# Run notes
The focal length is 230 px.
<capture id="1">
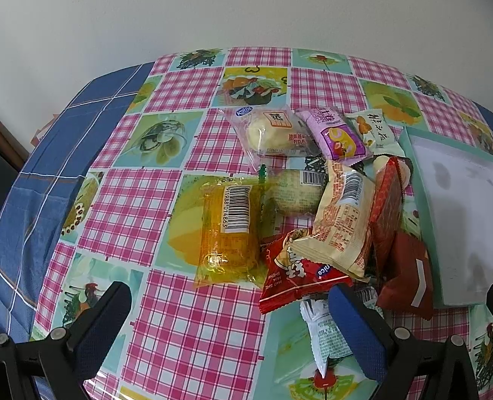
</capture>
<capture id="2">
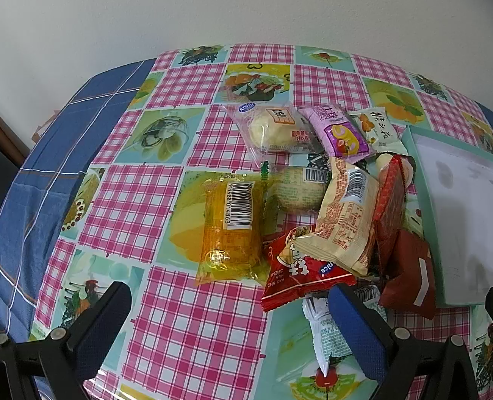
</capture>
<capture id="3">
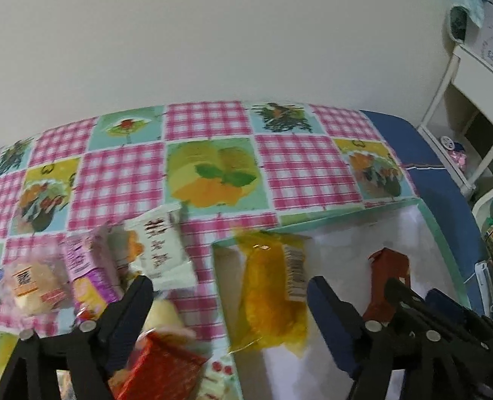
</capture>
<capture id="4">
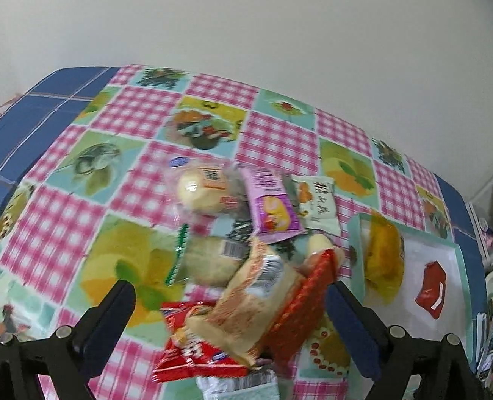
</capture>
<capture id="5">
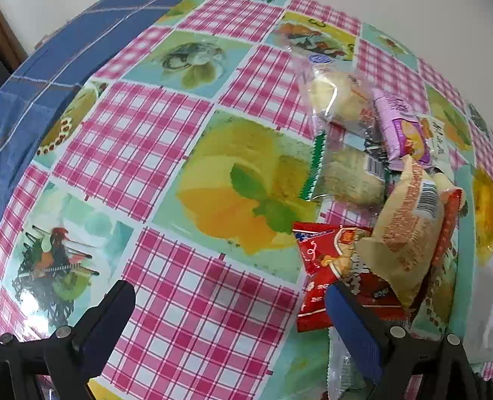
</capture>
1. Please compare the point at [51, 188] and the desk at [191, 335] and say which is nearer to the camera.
The desk at [191, 335] is closer.
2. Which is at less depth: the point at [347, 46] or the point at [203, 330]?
The point at [203, 330], I think.
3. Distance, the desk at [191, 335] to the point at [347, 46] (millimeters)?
I'd say 388 mm.
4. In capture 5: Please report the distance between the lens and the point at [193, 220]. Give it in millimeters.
Its depth is about 167 mm.
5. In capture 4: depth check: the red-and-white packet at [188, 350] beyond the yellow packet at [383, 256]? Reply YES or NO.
NO
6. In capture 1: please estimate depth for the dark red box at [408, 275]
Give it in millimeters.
Roughly 154 mm.
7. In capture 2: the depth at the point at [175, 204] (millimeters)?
256 mm, roughly.
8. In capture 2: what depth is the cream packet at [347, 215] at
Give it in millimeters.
That's 159 mm.
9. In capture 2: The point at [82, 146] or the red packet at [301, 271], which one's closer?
The red packet at [301, 271] is in front.
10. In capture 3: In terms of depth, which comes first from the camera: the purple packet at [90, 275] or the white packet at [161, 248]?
The purple packet is nearer.
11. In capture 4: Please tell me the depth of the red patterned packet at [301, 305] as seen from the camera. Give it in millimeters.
The depth is 176 mm.
